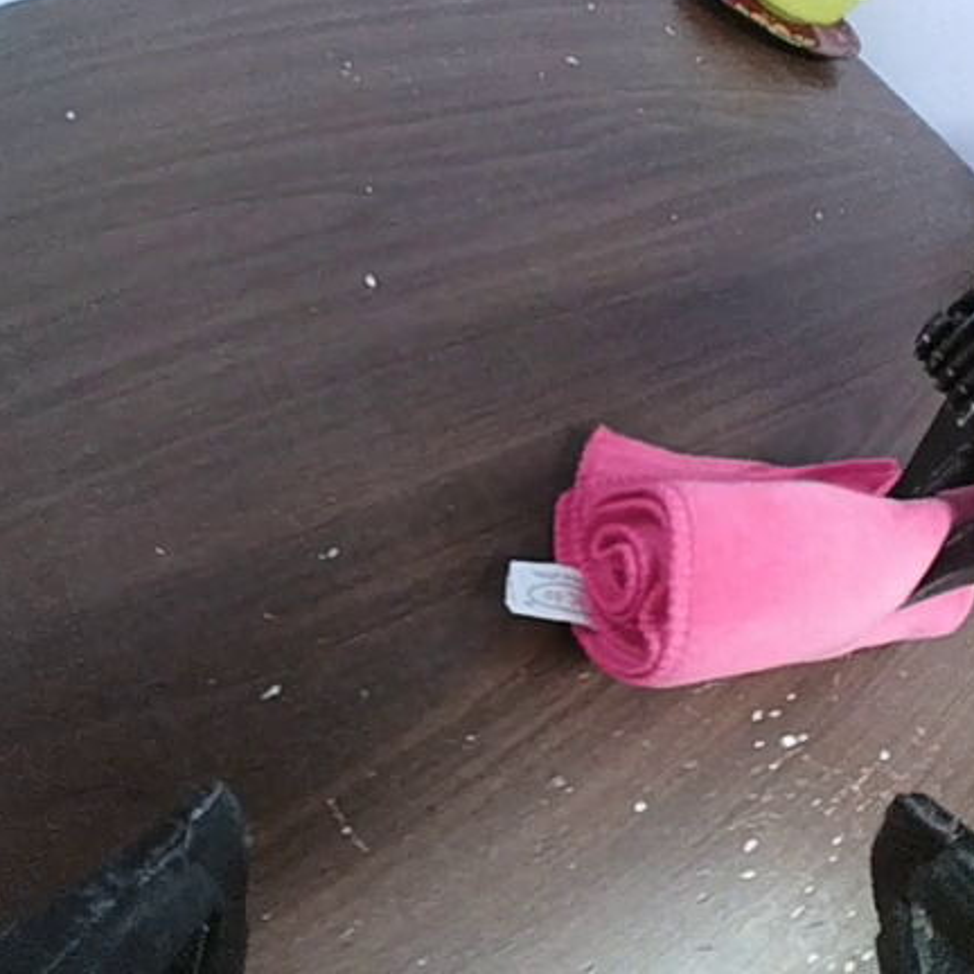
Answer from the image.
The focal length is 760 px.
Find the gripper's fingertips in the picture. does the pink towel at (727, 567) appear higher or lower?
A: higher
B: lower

A: higher

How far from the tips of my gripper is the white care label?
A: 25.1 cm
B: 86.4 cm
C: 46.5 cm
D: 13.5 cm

D: 13.5 cm

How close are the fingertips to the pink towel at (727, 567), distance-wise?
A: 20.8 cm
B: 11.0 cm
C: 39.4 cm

B: 11.0 cm

